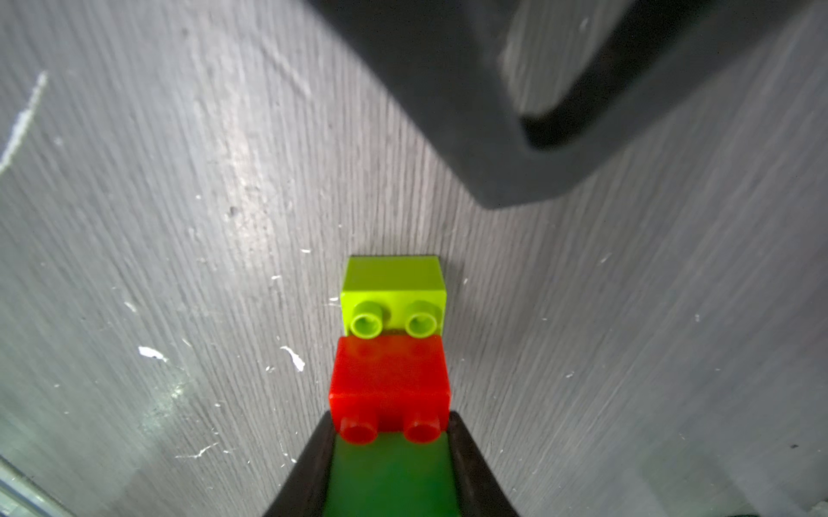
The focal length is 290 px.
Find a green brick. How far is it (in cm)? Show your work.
Position in the image: (392, 476)
Edge pixels: (330, 474), (453, 474)
Apparent span = 453 - 330 = 123 px
Physical span ≈ 2.9 cm
Depth = focal length × physical span / apparent span = 290 × 2.9 / 123 = 6.8 cm
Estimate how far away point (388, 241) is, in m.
0.098
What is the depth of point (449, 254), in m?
0.101
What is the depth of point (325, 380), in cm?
13.5
